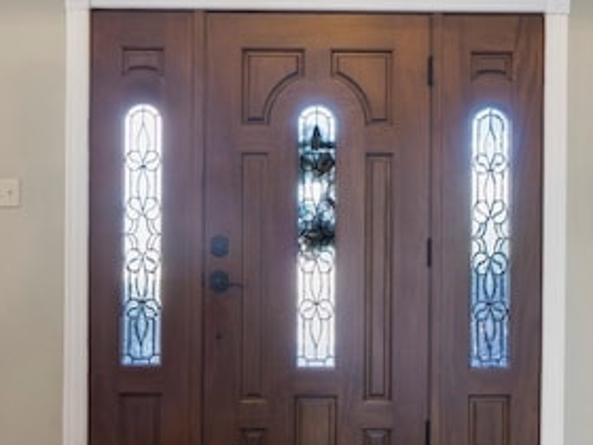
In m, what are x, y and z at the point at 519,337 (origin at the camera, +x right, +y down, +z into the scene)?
(0.93, 0.48, 2.98)

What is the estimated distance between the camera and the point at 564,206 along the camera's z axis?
9.69 ft

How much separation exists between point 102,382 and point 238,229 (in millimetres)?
846

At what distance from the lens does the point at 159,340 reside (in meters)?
3.01

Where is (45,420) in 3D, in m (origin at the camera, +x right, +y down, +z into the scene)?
(-1.03, 0.81, 2.98)

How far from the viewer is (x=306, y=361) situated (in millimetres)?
3024

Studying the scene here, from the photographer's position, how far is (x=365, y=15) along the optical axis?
119 inches

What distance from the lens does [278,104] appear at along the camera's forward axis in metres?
3.02

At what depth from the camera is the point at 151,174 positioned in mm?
3036

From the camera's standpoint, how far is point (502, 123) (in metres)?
3.00

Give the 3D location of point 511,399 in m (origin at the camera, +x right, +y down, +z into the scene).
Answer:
(0.90, 0.74, 2.98)

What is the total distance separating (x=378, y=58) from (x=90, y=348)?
5.57 feet

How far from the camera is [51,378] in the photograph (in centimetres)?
298

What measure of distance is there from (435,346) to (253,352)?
76 centimetres

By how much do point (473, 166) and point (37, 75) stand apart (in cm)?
184

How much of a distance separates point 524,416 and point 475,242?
752 mm

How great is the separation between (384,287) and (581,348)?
2.80 feet

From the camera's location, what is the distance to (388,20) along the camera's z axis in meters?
3.01
